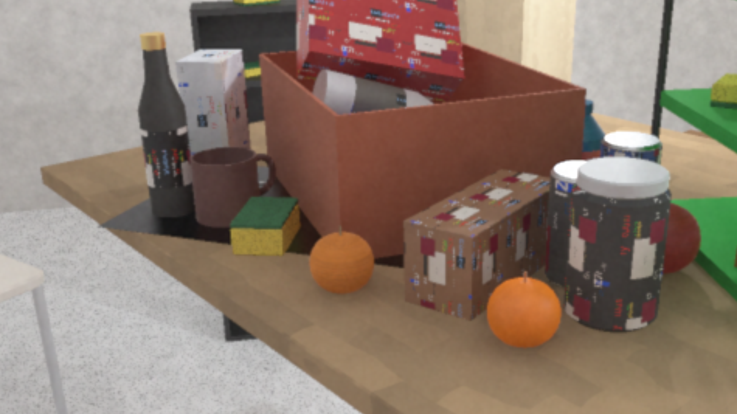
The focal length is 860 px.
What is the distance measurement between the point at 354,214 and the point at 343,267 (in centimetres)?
10.7

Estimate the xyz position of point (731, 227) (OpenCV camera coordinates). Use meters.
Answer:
(0.418, 0.024, 0.994)

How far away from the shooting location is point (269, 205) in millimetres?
1042

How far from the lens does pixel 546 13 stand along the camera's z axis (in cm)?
214.1

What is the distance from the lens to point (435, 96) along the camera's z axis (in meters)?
1.23

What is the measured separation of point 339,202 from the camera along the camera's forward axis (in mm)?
947

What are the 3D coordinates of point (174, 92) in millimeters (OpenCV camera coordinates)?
(-244, -144, 1093)

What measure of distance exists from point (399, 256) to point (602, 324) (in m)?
0.27

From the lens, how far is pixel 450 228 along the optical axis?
82.1 cm

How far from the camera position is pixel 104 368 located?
2.52 meters

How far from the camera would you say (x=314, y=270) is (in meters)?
0.88

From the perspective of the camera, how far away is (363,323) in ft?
2.74

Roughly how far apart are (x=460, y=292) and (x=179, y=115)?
0.47 metres

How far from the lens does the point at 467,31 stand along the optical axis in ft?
7.41

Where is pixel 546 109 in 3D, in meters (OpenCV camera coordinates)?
(0.203, -0.111, 0.989)
